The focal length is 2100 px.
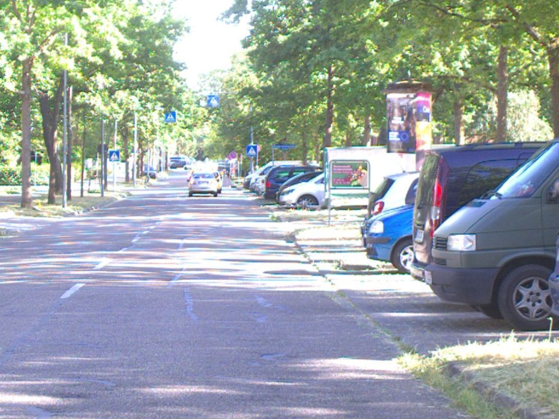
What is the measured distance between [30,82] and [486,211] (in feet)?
185

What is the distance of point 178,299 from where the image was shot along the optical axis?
2540 cm

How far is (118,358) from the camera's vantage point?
17517mm

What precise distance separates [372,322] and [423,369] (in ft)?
17.2

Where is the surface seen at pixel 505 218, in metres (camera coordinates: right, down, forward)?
(2.17, 0.08, 20.44)

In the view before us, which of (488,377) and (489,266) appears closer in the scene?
(488,377)

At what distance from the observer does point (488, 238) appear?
2011cm

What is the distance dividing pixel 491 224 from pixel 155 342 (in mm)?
3551

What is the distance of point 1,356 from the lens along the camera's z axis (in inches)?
695

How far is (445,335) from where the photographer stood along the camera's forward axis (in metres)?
20.3

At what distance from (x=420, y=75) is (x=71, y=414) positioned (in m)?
60.5

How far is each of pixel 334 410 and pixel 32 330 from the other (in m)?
7.43

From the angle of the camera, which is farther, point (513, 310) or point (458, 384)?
point (513, 310)

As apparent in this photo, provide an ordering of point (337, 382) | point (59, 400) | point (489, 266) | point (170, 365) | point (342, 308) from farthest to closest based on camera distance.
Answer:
1. point (342, 308)
2. point (489, 266)
3. point (170, 365)
4. point (337, 382)
5. point (59, 400)

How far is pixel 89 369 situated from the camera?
16.5 m

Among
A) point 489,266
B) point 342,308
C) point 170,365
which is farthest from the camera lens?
point 342,308

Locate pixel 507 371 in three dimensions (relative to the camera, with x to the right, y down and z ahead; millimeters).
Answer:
(1692, 1193, 15736)

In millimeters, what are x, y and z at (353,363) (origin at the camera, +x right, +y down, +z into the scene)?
(607, 1260, 17407)

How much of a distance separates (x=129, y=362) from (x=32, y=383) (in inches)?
72.9

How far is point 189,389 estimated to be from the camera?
15.1 m

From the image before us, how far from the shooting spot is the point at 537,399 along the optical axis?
13.8 metres

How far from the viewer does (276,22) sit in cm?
7946
